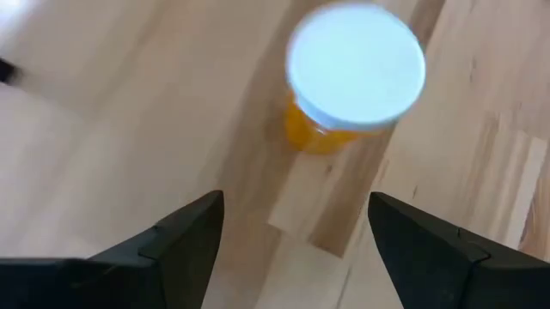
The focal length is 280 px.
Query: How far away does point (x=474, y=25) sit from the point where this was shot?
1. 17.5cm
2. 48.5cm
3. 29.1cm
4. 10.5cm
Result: 1
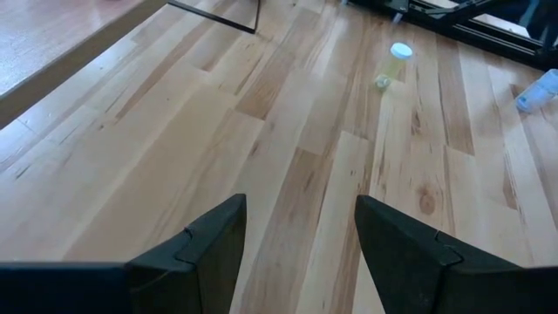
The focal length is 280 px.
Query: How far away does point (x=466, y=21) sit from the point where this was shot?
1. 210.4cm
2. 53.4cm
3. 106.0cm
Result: 2
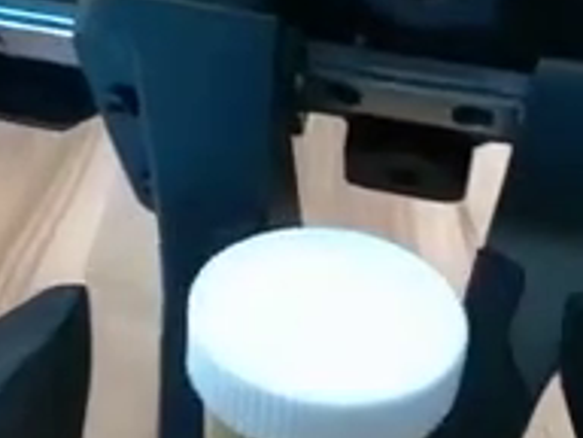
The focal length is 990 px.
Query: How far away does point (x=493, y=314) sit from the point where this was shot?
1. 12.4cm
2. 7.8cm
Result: 1
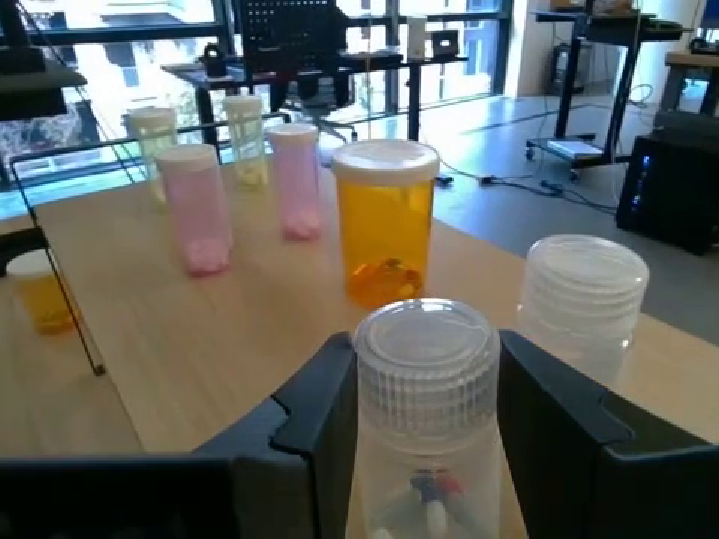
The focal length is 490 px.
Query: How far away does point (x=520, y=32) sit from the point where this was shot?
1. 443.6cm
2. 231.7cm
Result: 1
